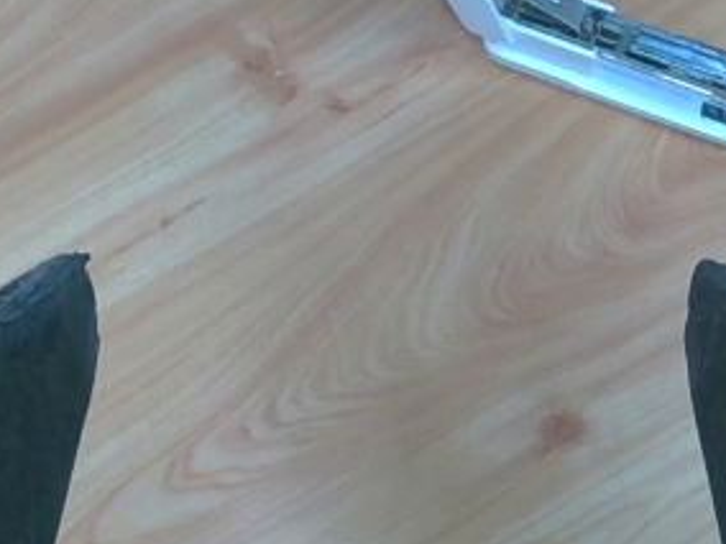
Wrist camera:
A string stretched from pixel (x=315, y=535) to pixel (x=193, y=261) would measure 104 mm.
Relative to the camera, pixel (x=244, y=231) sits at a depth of 403 mm.
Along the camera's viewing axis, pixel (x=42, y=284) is 131 mm out.
